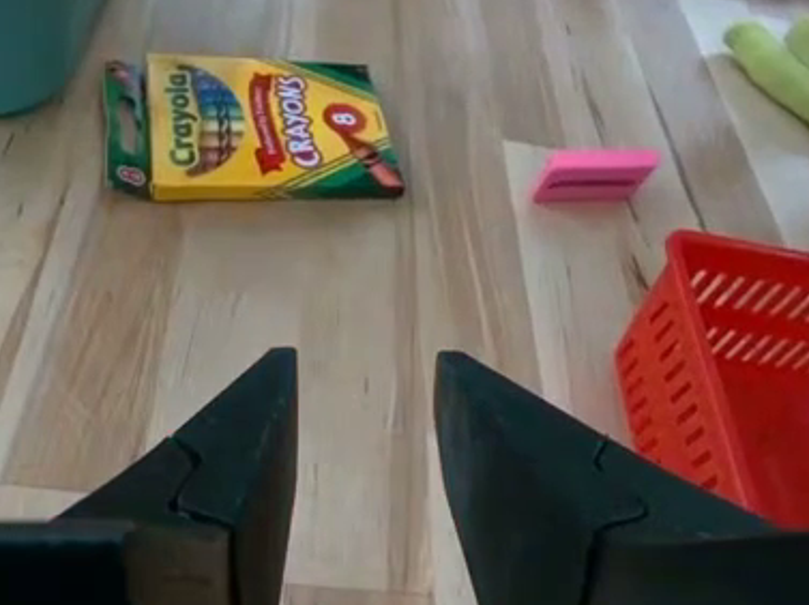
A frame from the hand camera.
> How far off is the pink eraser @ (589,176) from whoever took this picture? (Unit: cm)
31.9 cm.
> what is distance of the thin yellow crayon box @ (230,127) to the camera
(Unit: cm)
30.3 cm.
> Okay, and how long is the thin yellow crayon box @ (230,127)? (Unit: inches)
4.9 in.
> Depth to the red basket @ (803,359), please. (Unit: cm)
27.8 cm.
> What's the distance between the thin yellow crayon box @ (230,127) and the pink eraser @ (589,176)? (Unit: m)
0.165 m.
